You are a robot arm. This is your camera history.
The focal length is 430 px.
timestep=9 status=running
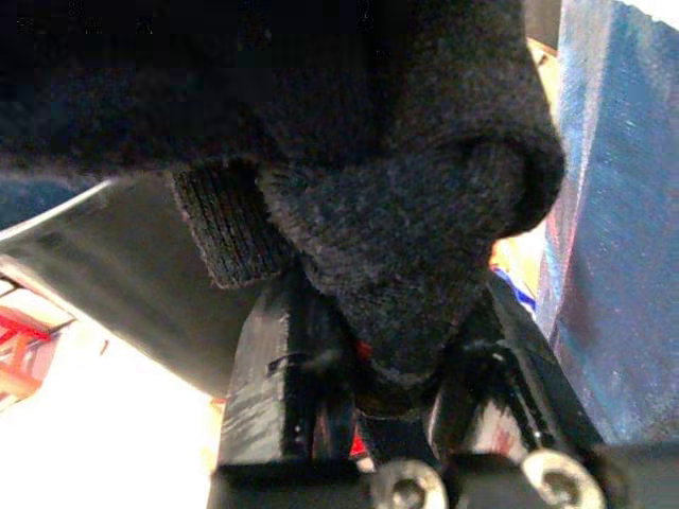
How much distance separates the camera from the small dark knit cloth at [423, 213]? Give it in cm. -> 5.3 centimetres.
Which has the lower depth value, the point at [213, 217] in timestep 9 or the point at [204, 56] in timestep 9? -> The point at [204, 56] in timestep 9.
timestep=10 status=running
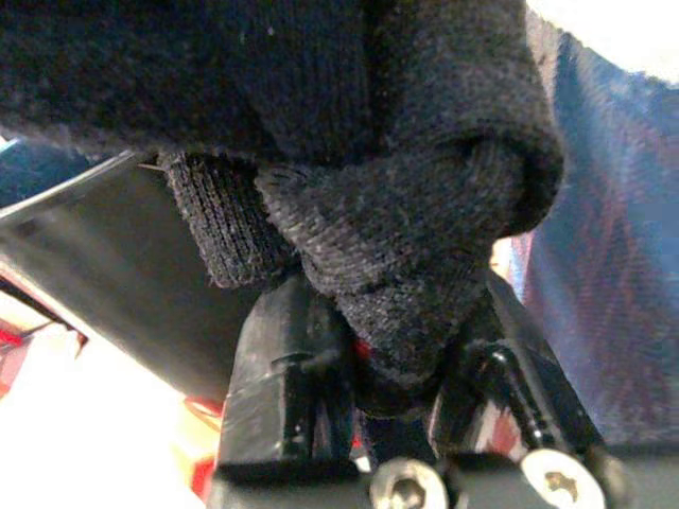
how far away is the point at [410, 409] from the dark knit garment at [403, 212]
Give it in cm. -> 3.6 centimetres.
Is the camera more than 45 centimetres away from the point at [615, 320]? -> No.
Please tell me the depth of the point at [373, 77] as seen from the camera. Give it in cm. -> 5.4 centimetres.
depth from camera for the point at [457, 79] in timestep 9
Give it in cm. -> 5.3 centimetres.
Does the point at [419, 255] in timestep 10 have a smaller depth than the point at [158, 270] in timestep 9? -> Yes.
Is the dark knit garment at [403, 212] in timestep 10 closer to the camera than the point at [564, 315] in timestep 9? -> Yes.
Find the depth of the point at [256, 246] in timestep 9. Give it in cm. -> 7.3 centimetres.
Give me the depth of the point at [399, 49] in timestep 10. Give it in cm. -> 5.3 centimetres.
